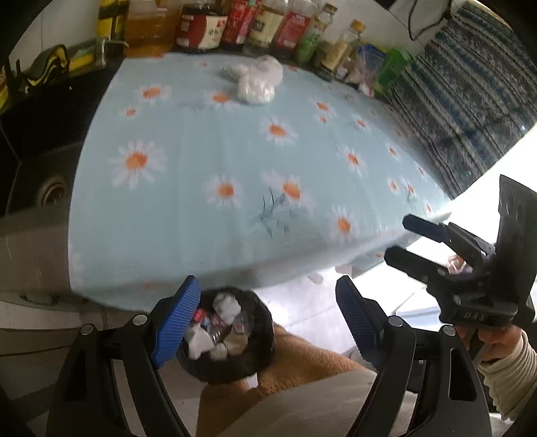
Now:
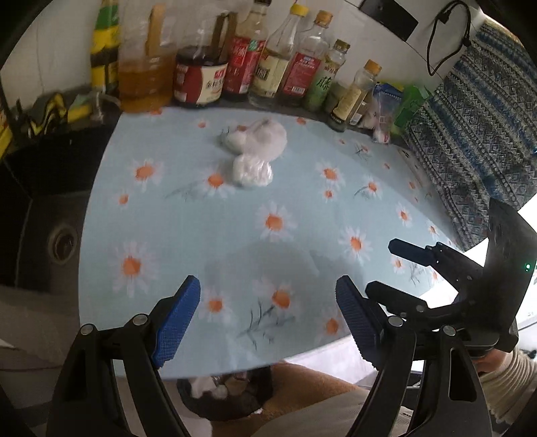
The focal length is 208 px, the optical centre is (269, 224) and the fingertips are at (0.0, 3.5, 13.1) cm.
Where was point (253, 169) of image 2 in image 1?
[257, 86]
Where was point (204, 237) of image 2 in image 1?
[212, 136]
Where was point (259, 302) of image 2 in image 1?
[271, 191]
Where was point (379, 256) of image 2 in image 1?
[374, 175]
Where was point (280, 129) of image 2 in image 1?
[277, 64]
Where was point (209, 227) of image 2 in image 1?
[217, 129]
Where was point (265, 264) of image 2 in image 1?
[273, 161]
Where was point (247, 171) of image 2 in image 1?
[252, 87]
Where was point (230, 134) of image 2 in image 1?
[232, 67]
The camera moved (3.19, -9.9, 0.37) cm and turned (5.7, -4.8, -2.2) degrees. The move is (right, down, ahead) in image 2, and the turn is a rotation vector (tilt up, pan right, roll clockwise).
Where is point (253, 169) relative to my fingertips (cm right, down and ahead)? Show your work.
Same point in image 1: (257, 86)
Lens distortion: too large to triangulate
Estimated depth ~ 25.9 cm
Right of the camera ~ -2.1 cm
Down from the camera ~ -7.0 cm
Offset = (right, down, depth) - fingertips = (-2.1, -7.0, 25.9) - (0.0, 3.5, 13.1) = (-2.1, -10.5, 12.8) cm
Between the fingers? no
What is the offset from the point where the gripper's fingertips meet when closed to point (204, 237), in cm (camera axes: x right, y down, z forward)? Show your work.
Same point in image 1: (212, 136)
Lens distortion: too large to triangulate
Estimated depth ~ 23.4 cm
Right of the camera ~ -7.6 cm
Down from the camera ~ 1.4 cm
Offset = (right, down, depth) - fingertips = (-7.6, 1.4, 23.4) - (0.0, 3.5, 13.1) = (-7.6, -2.1, 10.3) cm
Between the fingers? no
